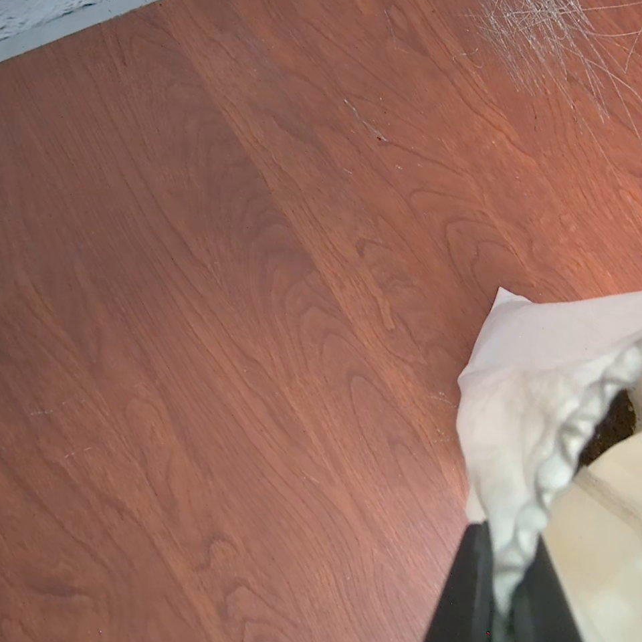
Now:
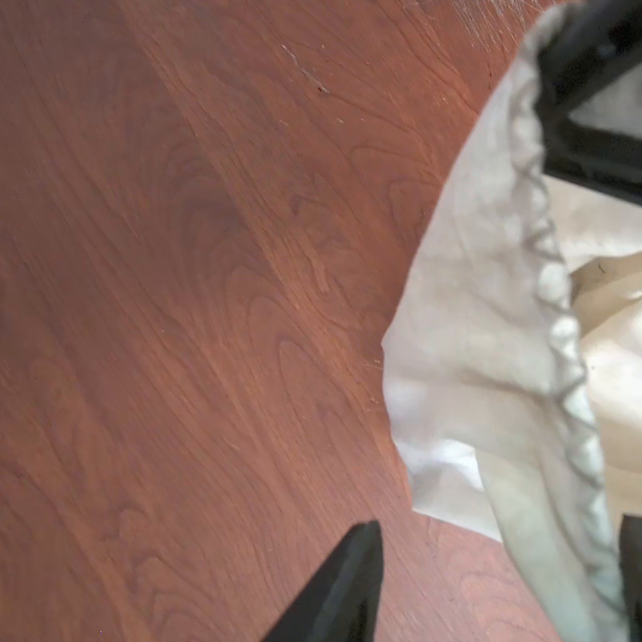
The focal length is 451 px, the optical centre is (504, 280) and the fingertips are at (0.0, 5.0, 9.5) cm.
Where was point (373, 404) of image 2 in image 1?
[439, 435]
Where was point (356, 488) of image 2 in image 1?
[426, 517]
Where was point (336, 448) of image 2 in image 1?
[406, 478]
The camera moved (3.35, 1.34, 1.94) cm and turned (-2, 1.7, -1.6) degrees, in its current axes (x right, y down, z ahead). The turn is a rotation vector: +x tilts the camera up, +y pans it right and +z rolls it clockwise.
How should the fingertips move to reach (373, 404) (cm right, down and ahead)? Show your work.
Match in image 1: (439, 435)
Lens distortion: small
Without the rotation = (439, 435) rotated by (2, -1.7, 1.6) degrees = (422, 416)
Disparity in x = 422 − 373 = 49 px
Pixels from centre = 422 − 504 = -82 px
Depth = (focal length × move right − pixels from centre × move ahead) / disparity = (451 × 3.35 − (-82) × 1.94) / 49 = (1510.85 − (-159.08)) / 49 = 1669.93 / 49 = 34.1 cm
Right of the camera ≈ -9.9 cm
Down from the camera ≈ 8.8 cm
Offset = (right, down, depth) − fingertips = (-9.9, 8.8, 34.1) − (0.0, 5.0, 9.5) = (-9.9, 3.8, 24.6) cm
Would the fingertips close on that exact spot? no
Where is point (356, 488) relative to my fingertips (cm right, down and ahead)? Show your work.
Match in image 1: (426, 517)
Lens distortion: small
Without the rotation = (426, 517) rotated by (2, -1.7, 1.6) degrees = (407, 496)
Disparity in x = 407 − 356 = 51 px
Pixels from centre = 407 − 504 = -97 px
Depth = (focal length × move right − pixels from centre × move ahead) / disparity = (451 × 3.35 − (-97) × 1.94) / 51 = (1510.85 − (-188.18)) / 51 = 1699.03 / 51 = 33.3 cm
Right of the camera ≈ -10.9 cm
Down from the camera ≈ 14.3 cm
Offset = (right, down, depth) − fingertips = (-10.9, 14.3, 33.3) − (0.0, 5.0, 9.5) = (-10.9, 9.3, 23.8) cm
Would the fingertips close on that exact spot? no
